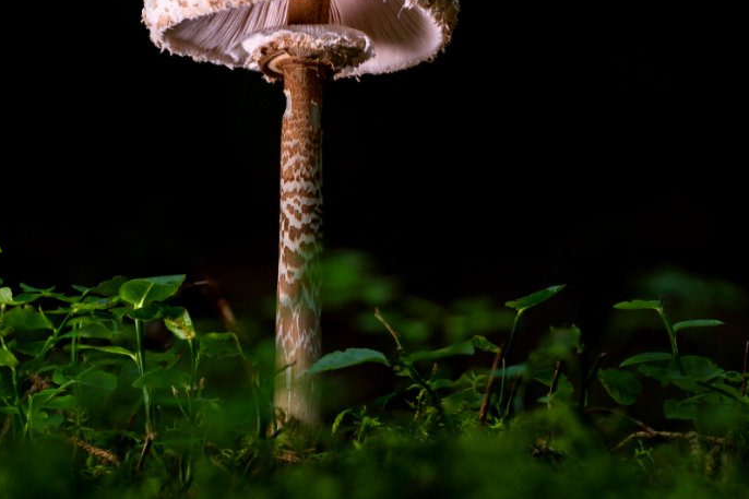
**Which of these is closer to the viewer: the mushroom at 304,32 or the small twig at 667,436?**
The small twig

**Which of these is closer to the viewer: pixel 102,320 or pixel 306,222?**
Pixel 102,320

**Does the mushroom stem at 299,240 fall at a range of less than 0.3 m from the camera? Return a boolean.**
False

